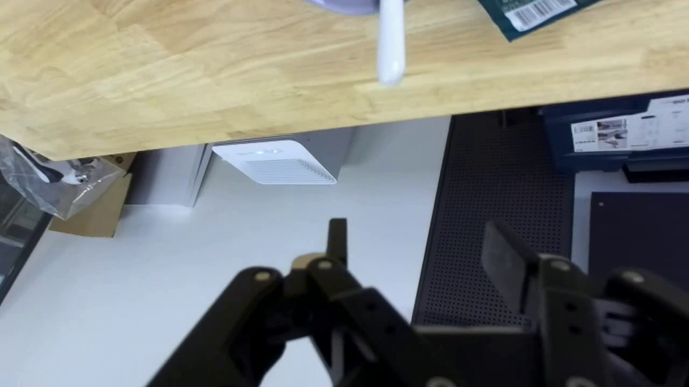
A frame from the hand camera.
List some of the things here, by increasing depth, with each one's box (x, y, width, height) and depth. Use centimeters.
- dark blue toolbox: [542, 89, 147, 84], 69.7 cm
- black panel: [589, 192, 100, 99], 72.1 cm
- black perforated panel: [412, 113, 162, 213], 99.5 cm
- white air purifier: [213, 127, 140, 58], 108.7 cm
- cardboard box: [49, 153, 87, 85], 174.5 cm
- clear plastic bag: [0, 136, 125, 84], 199.5 cm
- black panel: [0, 213, 52, 91], 230.7 cm

